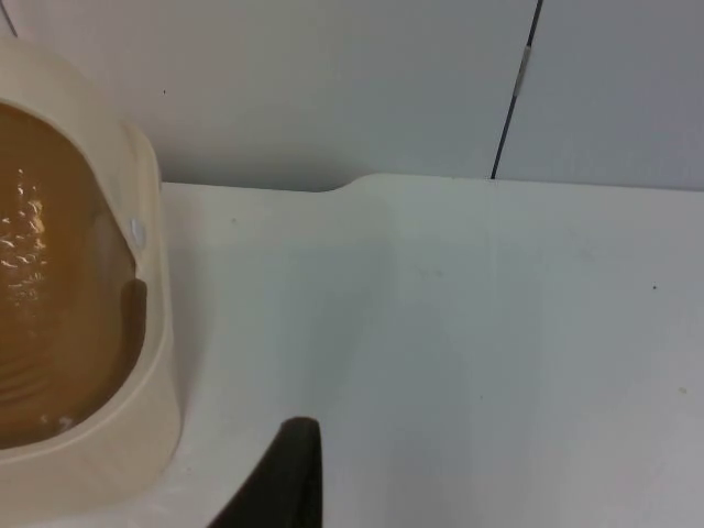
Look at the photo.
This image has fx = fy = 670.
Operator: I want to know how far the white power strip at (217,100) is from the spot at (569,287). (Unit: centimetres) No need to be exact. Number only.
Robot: No white power strip visible
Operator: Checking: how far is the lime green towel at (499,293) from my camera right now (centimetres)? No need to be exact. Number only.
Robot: Not visible
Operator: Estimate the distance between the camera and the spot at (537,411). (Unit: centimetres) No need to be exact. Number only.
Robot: 49
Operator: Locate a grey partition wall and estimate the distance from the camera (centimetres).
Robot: (331,76), 53 cm
